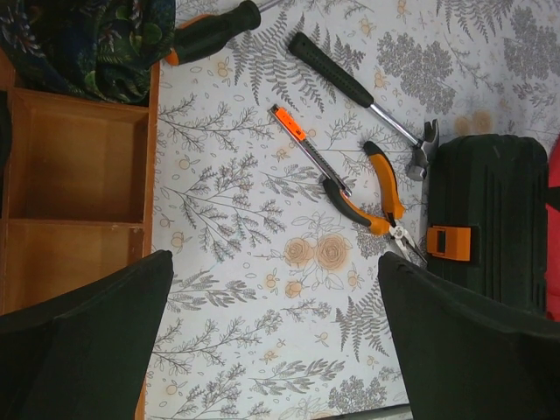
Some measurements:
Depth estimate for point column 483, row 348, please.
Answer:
Close to 7.3 cm.
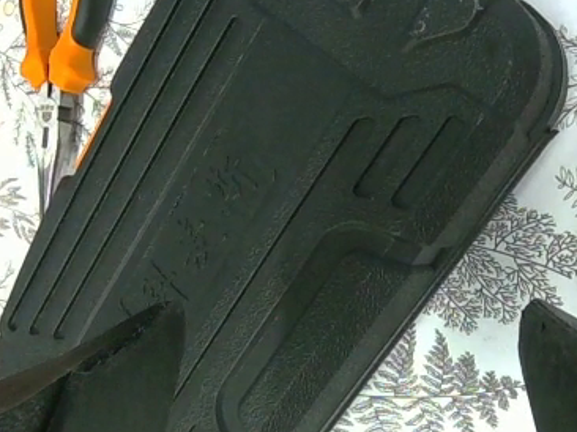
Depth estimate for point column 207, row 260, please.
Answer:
Close to 21.8 cm.
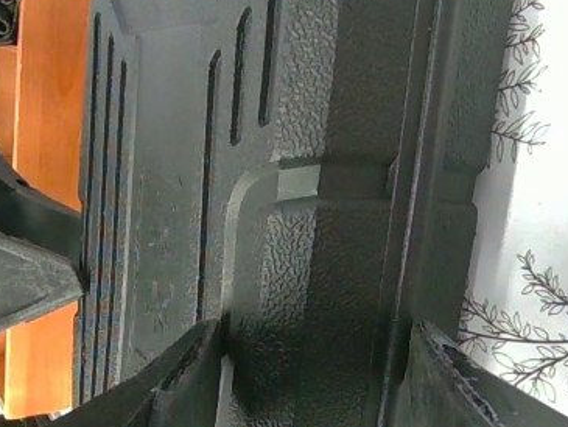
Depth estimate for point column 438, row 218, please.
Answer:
Close to 14.3 cm.
